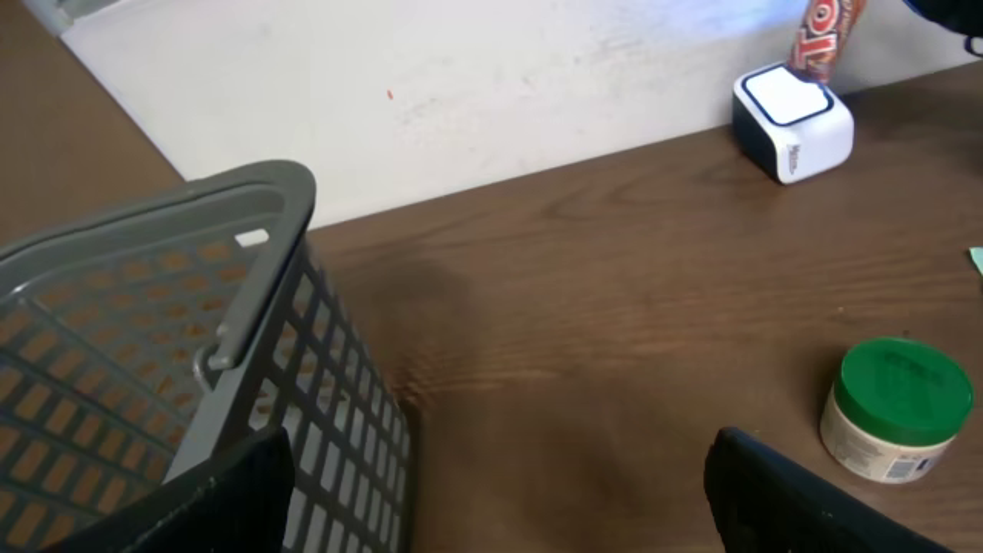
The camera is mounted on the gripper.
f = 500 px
Input: How far across, left or right, is the green-lidded white jar from the jaws?
Output: Right: 244 mm
Input: How far ahead of your fingertips is the green-lidded white jar, counting only the way the gripper faces?
Output: 164 mm
